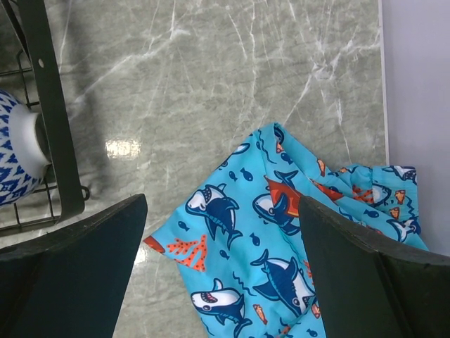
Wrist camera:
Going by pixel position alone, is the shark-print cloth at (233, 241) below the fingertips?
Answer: Yes.
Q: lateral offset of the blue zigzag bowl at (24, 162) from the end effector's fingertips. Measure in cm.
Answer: Left: 17.1 centimeters.
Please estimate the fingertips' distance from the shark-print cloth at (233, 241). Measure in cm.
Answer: 18.2 centimeters.
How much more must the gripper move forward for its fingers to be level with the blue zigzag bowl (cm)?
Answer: 7.0 centimeters.
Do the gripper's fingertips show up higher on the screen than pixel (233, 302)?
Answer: Yes.
